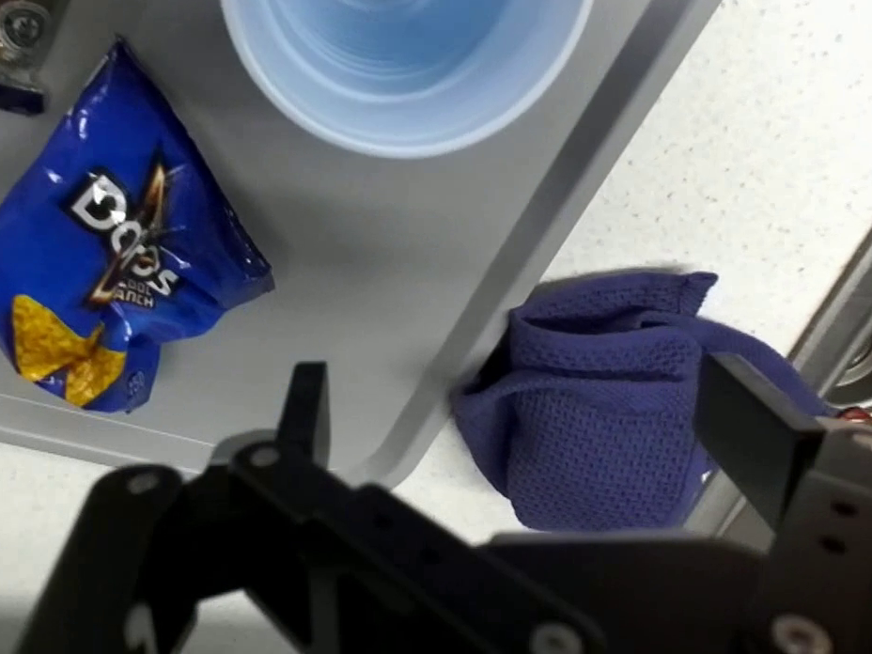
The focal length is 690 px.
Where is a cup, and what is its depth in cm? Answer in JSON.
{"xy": [401, 63], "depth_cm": 23.6}
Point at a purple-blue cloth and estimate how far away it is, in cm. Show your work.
Location: (577, 406)
Opposite edges: (546, 293), (697, 496)
Apparent span = √((697 - 546)² + (496 - 293)²) = 253 px
True span ≈ 13.0 cm
Distance = focal length · true span / apparent span = 690 · 13.0 / 253 = 35.5 cm
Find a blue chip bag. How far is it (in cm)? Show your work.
Location: (109, 262)
Opposite edges: (33, 163), (187, 336)
Apparent span = √((187 - 33)² + (336 - 163)²) = 232 px
True span ≈ 9.5 cm
Distance = focal length · true span / apparent span = 690 · 9.5 / 232 = 28.3 cm
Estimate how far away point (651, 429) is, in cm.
34.8
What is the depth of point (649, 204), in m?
0.347
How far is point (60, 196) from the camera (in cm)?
27.4
